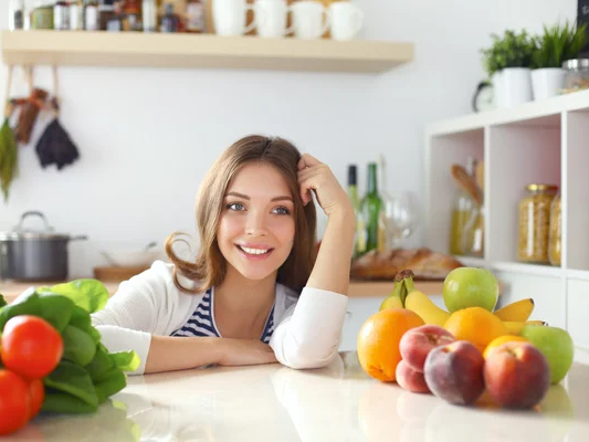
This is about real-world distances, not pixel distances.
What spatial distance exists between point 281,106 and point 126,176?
520mm

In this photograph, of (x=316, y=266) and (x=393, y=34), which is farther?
(x=393, y=34)

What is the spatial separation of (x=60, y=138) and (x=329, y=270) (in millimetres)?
1361

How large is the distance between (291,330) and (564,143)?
969 mm

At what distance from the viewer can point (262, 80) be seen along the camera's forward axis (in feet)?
8.32

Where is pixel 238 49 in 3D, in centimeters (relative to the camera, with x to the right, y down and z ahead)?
(-15, -47, 226)

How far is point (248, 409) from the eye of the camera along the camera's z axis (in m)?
0.90

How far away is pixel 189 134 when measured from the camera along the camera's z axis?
2510mm

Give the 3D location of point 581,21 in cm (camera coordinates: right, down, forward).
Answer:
(78, -54, 222)

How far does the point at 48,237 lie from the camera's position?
2186 millimetres

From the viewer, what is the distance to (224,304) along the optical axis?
1482 millimetres

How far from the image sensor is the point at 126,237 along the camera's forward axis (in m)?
2.47

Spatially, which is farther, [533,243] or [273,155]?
[533,243]

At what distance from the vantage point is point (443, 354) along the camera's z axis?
864mm

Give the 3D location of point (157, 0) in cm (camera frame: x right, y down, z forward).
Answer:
(-40, -64, 238)

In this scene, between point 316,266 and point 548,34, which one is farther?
point 548,34

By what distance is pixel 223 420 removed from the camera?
0.85 m

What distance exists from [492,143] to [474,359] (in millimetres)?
1453

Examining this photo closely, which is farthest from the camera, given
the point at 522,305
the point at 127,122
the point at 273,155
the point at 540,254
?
the point at 127,122

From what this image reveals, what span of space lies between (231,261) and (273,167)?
17cm

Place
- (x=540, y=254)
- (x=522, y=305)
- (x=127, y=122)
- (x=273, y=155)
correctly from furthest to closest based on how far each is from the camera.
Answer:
1. (x=127, y=122)
2. (x=540, y=254)
3. (x=273, y=155)
4. (x=522, y=305)

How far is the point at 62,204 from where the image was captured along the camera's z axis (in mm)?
2434

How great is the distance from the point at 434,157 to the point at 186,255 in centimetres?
83
